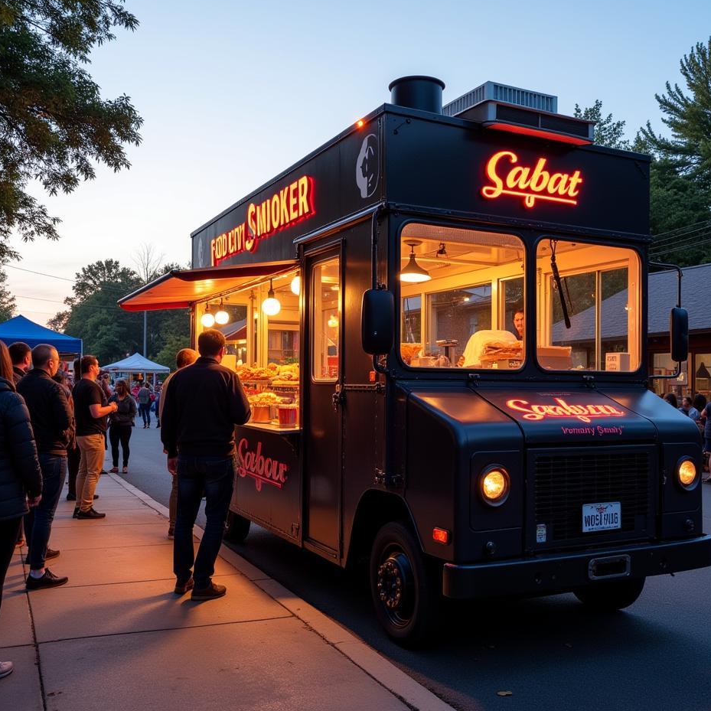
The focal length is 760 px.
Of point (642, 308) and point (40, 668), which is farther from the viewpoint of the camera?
point (642, 308)

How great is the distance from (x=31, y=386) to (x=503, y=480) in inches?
159

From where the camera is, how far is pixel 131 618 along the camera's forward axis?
5194 mm

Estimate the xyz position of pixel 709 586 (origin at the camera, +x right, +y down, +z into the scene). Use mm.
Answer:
(3055, 1992, 6500)

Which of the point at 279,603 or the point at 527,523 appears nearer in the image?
the point at 527,523

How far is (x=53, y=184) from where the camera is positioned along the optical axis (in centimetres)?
1495

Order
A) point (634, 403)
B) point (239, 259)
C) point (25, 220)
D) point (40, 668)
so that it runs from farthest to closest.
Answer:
point (25, 220)
point (239, 259)
point (634, 403)
point (40, 668)

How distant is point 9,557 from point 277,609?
193 centimetres

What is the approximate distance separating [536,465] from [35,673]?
304 cm

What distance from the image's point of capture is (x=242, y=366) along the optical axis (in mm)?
8938

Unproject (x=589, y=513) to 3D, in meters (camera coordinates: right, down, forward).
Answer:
(1.43, 0.96, 4.61)

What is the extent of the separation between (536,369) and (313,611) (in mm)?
2328

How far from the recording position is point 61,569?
6.55 meters

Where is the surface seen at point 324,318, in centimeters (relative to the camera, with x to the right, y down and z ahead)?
(-25, -29, 605)

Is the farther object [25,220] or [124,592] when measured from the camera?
[25,220]

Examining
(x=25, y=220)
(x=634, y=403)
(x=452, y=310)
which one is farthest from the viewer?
(x=25, y=220)

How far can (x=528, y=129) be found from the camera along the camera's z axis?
5321mm

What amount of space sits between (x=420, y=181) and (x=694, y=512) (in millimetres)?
2839

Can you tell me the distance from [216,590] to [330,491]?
1.13 metres

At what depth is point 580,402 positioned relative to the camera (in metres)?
5.05

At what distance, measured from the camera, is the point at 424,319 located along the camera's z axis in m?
6.03

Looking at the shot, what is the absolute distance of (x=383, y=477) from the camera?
4.87 meters

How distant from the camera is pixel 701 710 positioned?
12.9 feet
